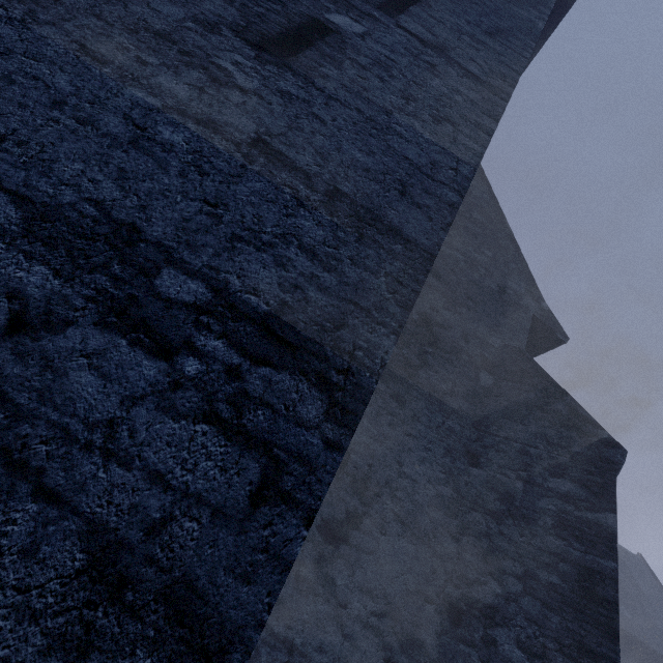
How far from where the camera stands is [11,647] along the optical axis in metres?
0.83

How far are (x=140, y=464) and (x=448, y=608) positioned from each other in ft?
11.5

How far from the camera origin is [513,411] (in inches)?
166

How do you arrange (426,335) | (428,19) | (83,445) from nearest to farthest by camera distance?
1. (83,445)
2. (428,19)
3. (426,335)

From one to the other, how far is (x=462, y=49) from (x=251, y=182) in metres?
3.07

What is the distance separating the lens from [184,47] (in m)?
2.07

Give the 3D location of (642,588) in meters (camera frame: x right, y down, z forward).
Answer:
(19.49, 16.11, 20.75)

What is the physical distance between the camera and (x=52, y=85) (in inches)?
64.6

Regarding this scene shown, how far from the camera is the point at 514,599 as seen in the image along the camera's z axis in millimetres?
3082

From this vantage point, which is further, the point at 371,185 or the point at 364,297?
the point at 371,185

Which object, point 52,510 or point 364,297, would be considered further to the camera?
point 364,297

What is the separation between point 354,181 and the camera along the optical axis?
196 cm

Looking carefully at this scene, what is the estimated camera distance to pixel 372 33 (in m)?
2.87

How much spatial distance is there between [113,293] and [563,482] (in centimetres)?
440

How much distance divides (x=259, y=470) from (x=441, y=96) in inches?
122

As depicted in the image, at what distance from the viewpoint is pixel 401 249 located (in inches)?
71.9

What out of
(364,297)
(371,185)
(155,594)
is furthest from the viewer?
(371,185)

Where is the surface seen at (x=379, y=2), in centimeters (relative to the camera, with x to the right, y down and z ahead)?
(47, -318, 321)

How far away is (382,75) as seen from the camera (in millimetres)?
2609

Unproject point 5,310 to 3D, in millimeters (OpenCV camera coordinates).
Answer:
(-1133, -74, 1152)

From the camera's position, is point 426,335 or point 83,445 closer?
point 83,445

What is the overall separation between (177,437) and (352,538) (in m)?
2.89

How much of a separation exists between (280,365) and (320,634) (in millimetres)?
3003
